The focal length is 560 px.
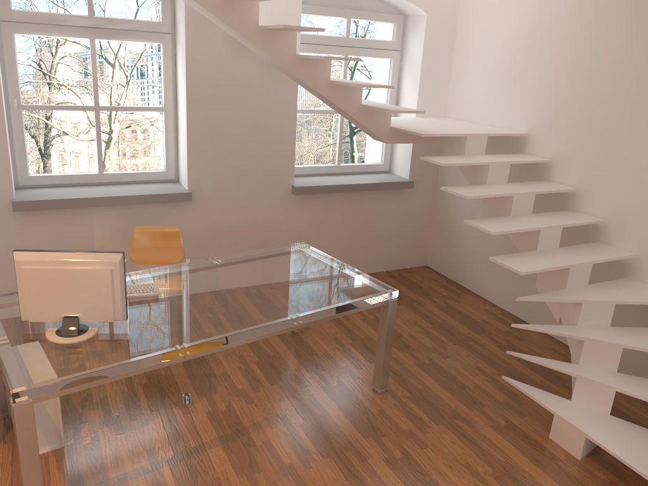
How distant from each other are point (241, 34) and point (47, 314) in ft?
7.49

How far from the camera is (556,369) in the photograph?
140 inches

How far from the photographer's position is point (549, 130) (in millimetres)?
4640

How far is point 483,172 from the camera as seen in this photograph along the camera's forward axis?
174 inches

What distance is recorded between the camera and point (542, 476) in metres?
3.15

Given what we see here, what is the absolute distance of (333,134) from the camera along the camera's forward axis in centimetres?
762

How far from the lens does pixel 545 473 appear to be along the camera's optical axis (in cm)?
317

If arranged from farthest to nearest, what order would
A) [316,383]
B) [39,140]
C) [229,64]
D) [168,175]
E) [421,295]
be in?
[39,140]
[421,295]
[168,175]
[229,64]
[316,383]

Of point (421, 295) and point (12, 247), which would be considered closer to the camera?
point (12, 247)

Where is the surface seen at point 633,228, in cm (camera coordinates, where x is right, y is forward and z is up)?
(224, 406, 10)

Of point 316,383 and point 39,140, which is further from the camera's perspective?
point 39,140

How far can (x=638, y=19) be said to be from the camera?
3885mm

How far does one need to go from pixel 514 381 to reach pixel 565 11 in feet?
9.47

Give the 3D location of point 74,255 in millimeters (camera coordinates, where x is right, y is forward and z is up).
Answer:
(-1227, 2766, -61)

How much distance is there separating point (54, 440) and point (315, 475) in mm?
1461

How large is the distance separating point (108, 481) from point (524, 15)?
463 cm

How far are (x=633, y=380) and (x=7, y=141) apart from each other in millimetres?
4570

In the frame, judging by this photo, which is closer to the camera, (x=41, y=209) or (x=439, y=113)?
(x=41, y=209)

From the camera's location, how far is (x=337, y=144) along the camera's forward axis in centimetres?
572

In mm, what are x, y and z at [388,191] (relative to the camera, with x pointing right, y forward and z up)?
(664, 5747, 528)

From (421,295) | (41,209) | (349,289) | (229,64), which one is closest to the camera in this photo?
(349,289)

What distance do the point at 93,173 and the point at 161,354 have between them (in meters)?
2.58

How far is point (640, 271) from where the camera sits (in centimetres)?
405
